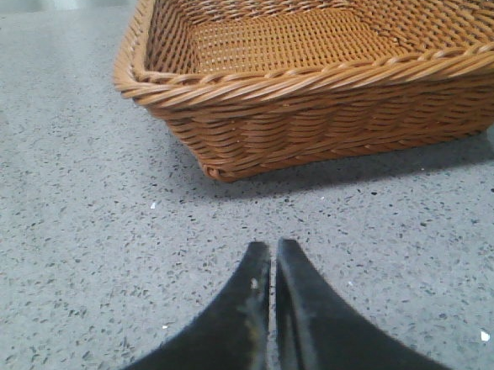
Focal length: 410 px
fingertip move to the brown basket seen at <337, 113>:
right by 32 mm, then up by 30 mm, then forward by 90 mm
